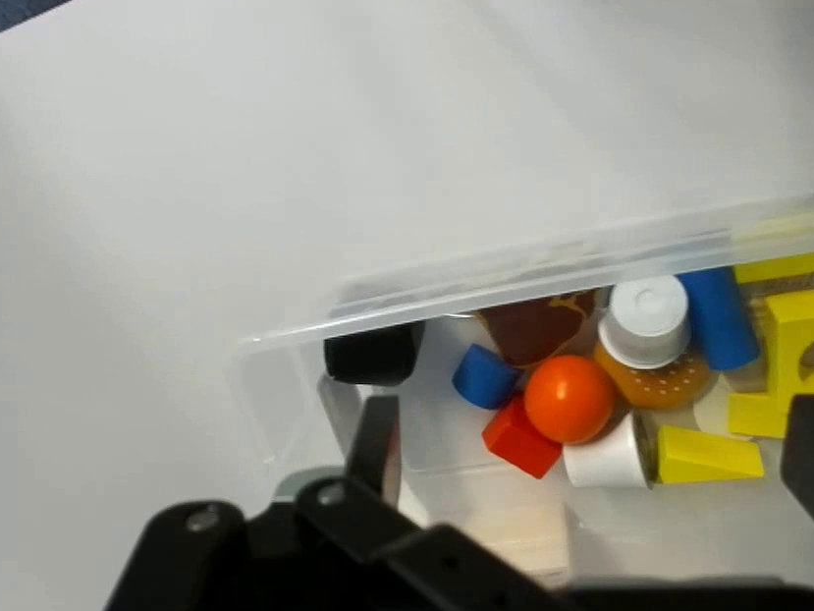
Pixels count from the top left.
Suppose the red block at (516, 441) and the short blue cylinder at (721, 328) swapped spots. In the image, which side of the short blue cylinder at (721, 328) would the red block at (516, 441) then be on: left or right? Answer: right
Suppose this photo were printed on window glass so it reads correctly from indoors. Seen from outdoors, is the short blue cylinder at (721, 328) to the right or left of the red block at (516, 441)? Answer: left
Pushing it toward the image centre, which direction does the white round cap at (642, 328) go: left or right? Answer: left
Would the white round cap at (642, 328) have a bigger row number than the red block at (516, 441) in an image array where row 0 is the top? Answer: no
